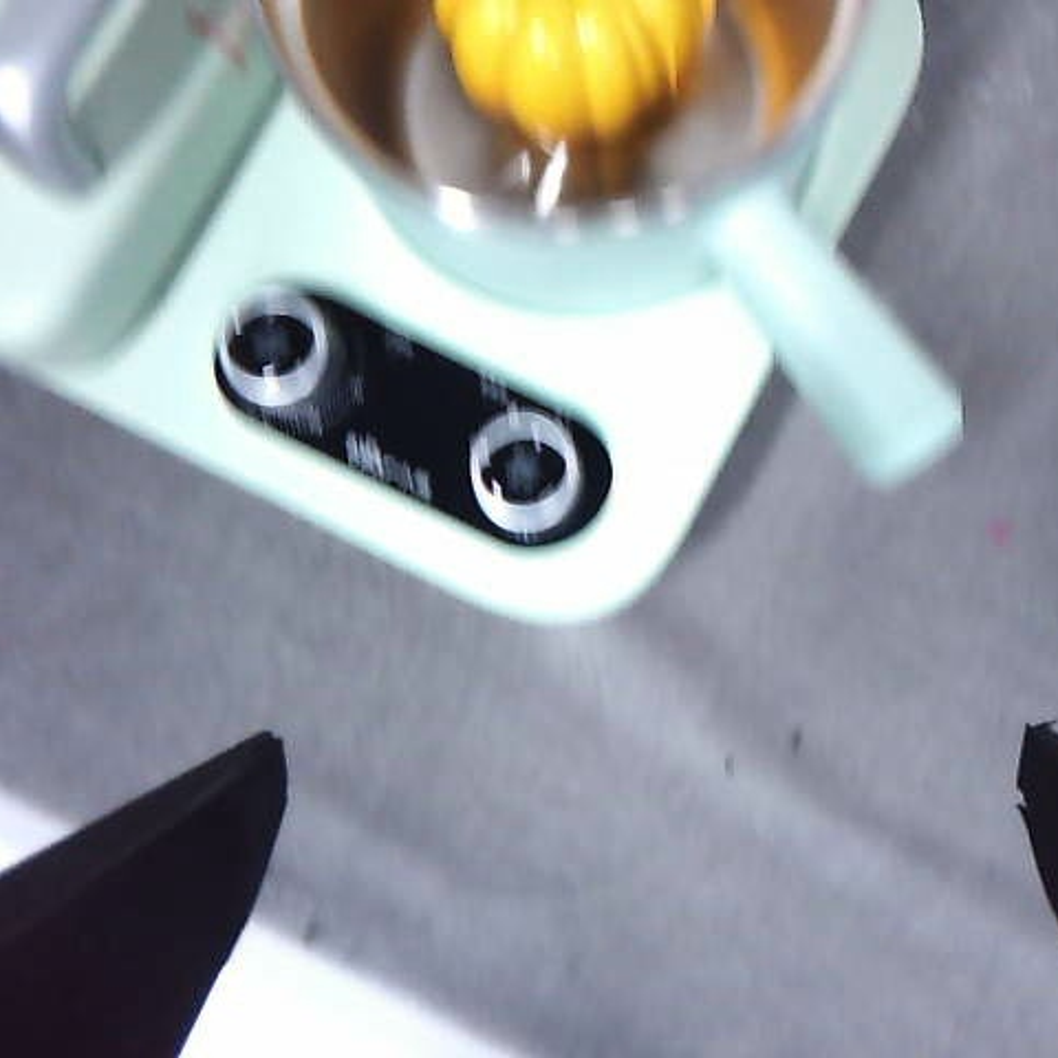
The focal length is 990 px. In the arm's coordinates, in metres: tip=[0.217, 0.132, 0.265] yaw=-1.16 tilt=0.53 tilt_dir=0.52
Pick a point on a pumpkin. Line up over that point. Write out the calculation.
Pumpkin: at (571, 62)
Going straight down, the gripper lands at: (686, 710)
Error right in the image ~ -0.032 m
Error up in the image ~ 0.181 m
Image right, in the arm's axes = (cos(yaw), sin(yaw)) = (cos(-1.16), sin(-1.16)) = (0.399, -0.917)
Image up, in the arm's axes = (-sin(yaw), cos(yaw)) = (0.917, 0.399)
Move = error right * image right + error up * image up = -0.032 * (0.399, -0.917) + 0.181 * (0.917, 0.399) = (0.153, 0.102) m
New position = tip + move = (0.217, 0.132) + (0.153, 0.102) = (0.370, 0.234) m
Distance to move = sqrt(0.153**2 + 0.102**2) = 0.184 m
Lined up before the move (within 0.02 m)? 0.184 >= 0.02, so no
